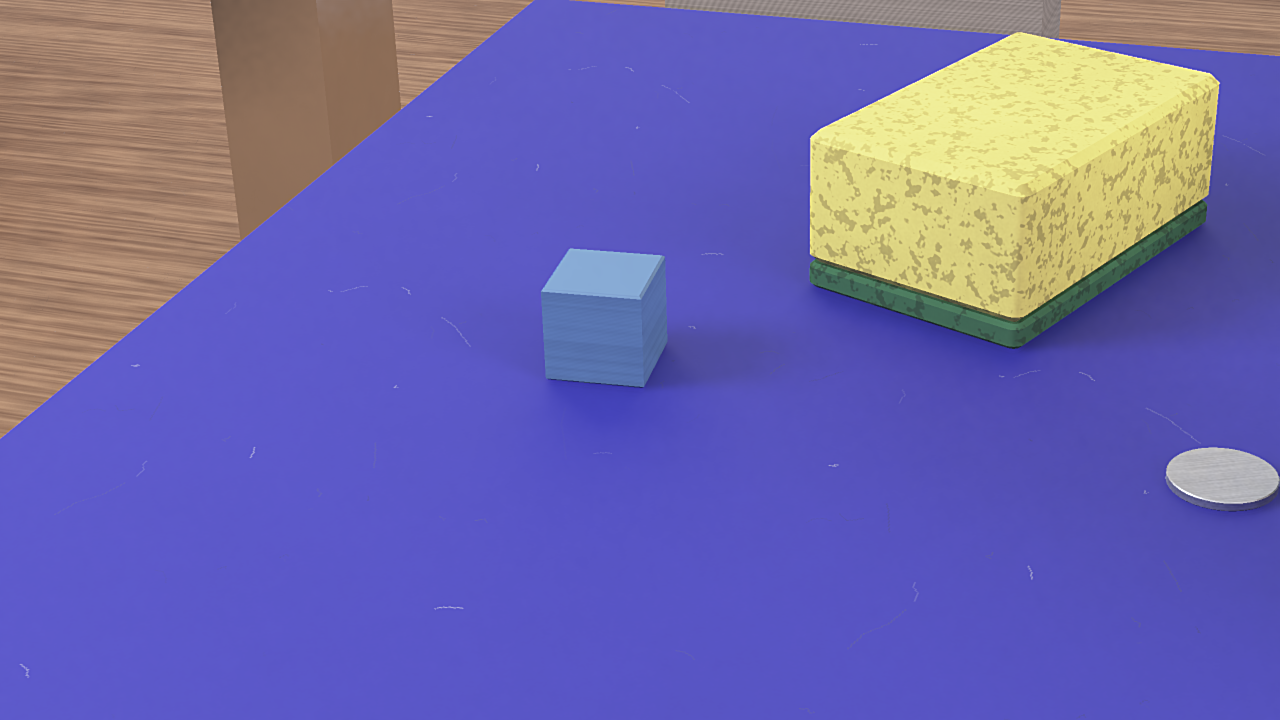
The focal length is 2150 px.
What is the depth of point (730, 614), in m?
0.377
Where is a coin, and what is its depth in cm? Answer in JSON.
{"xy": [1222, 479], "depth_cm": 40.9}
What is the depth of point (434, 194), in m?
0.551
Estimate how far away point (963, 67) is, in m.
0.512
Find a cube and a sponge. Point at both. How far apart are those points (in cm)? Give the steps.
Cube: at (604, 317), depth ≈ 44.7 cm
Sponge: at (1011, 185), depth ≈ 44.9 cm
Offset in the image plane ≈ 8.9 cm
Depth offset = 44.9 - 44.7 = 0.2 cm
Straight-line distance = √(offset in the image plane² + depth offset²) = √(8.9² + 0.2²) = 8.9 cm
